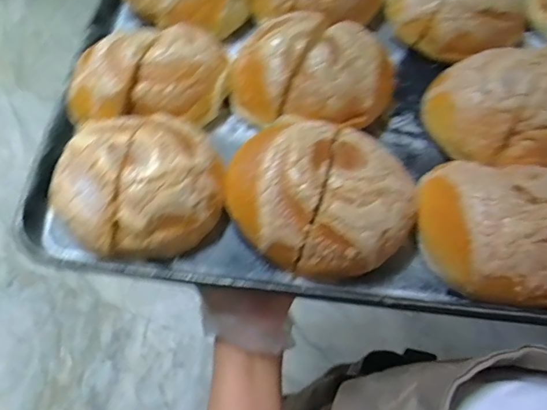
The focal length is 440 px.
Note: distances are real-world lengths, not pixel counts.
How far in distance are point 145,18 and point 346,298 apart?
1.146ft

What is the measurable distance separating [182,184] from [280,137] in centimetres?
8.3

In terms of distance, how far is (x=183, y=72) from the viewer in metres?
0.371

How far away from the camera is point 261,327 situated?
0.359 meters

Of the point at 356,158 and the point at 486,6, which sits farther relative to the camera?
the point at 486,6

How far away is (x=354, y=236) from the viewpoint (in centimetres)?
30.9

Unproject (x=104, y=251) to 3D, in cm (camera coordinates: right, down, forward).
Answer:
(-12.6, 3.5, 31.9)

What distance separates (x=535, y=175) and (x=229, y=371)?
0.283m

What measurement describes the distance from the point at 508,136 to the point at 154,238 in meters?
0.290

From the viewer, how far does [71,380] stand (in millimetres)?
1474

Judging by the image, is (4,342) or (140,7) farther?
(4,342)

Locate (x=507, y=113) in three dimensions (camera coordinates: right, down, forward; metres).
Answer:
(0.182, -0.072, 0.357)

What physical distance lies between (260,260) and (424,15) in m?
0.290

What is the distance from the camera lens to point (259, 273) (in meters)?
0.345

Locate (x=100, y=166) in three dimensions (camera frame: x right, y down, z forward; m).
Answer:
(-0.125, -0.027, 0.306)

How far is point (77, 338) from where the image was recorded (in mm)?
1503

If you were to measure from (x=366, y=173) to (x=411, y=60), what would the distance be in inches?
7.88

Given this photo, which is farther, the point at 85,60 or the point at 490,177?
the point at 85,60

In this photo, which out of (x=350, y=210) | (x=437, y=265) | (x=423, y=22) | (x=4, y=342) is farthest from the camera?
(x=4, y=342)

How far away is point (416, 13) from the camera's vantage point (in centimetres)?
44.8

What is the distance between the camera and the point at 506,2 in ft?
1.454

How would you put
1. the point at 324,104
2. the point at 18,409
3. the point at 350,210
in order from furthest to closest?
the point at 18,409
the point at 324,104
the point at 350,210

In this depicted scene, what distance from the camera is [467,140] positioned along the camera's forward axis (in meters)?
0.374
